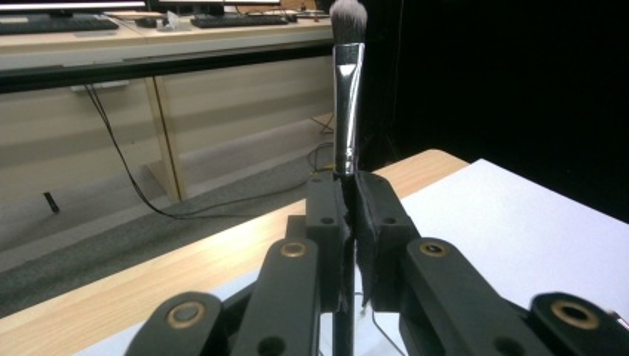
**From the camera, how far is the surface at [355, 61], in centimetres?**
Approximately 9.2 centimeters.

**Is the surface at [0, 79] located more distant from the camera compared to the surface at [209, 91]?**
No.

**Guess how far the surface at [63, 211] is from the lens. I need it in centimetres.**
The depth is 143.5 centimeters.

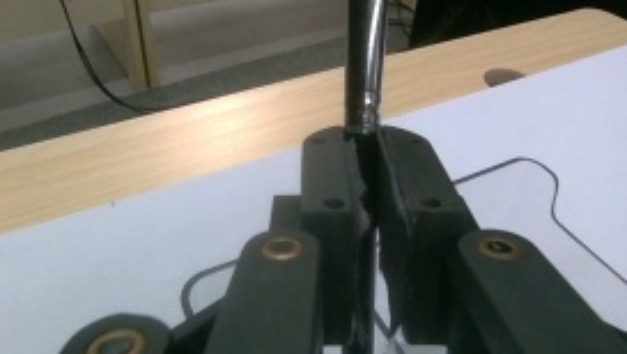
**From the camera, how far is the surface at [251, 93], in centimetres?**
Approximately 40.4 centimeters.

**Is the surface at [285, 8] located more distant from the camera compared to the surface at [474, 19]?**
Yes.

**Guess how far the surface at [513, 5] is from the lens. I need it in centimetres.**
The depth is 140.4 centimeters.

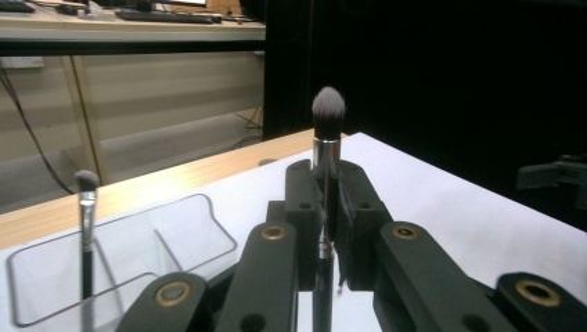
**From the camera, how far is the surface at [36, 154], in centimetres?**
Approximately 119.4 centimeters.

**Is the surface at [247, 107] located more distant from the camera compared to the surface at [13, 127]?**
Yes.

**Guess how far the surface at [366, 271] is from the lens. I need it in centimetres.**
The depth is 8.1 centimeters.

